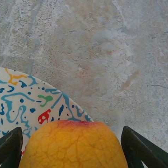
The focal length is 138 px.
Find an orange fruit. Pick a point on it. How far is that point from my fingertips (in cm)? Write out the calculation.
Where the fingertips would meet: pixel (72, 134), depth ≈ 9.5 cm
Orange fruit: pixel (73, 149), depth ≈ 6.7 cm
Ahead = object depth - fingertip depth = 6.7 - 9.5 = -2.8 cm
Right of the fingertips ≈ 0.0 cm
Down from the fingertips ≈ -0.3 cm
Straight-line distance = sqrt(ahead^2 + right^2 + down^2) = sqrt((-2.8)^2 + 0.0^2 + (-0.3)^2) = 2.8 cm
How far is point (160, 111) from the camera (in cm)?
13.5
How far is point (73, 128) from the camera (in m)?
0.08
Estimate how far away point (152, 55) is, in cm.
14.6
